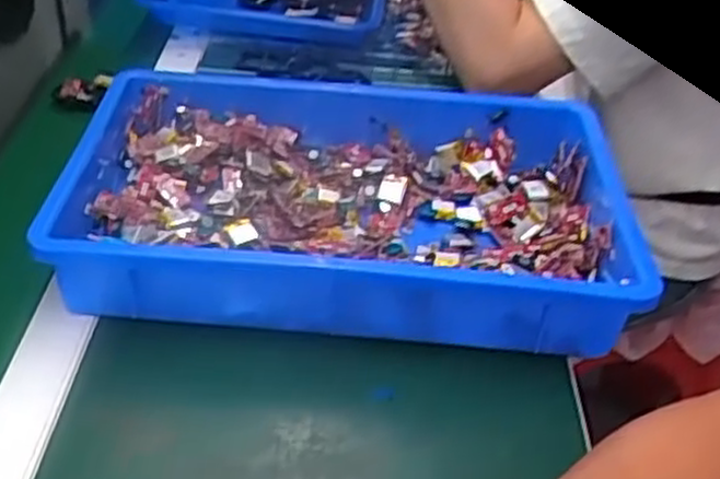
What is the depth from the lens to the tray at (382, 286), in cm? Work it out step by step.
Opposite edges: (28, 226), (660, 282)
Real span parallel to the image plane ≈ 44.9 cm
Span in pixels = √((660 − 28)² + (282 − 226)²) = 634 px
Focal length ≈ 860 px
Depth = focal length × real span ÷ span in pixels = 860 × 44.9 ÷ 634 = 60.9 cm
